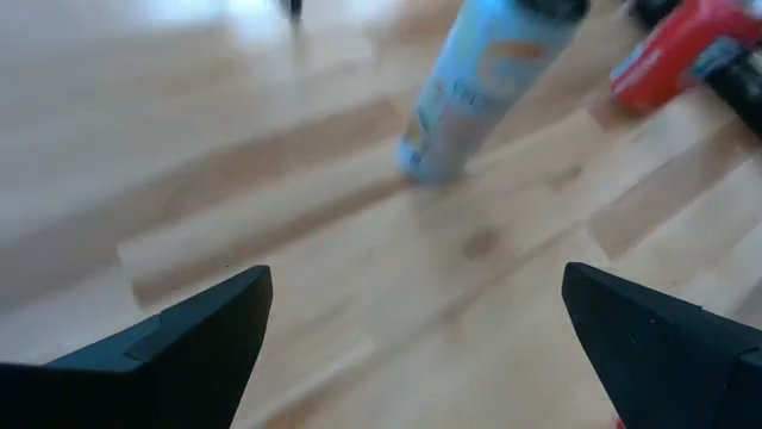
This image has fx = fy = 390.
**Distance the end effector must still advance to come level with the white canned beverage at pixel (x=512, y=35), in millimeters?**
104

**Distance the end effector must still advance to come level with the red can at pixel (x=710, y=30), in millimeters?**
256

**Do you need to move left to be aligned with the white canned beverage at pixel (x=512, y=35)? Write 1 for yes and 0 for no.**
0

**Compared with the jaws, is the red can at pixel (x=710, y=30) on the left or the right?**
right

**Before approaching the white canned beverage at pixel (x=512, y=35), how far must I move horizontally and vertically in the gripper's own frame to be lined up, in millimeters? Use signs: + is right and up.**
51, 75

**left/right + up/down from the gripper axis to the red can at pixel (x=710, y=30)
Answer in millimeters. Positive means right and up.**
260, 93

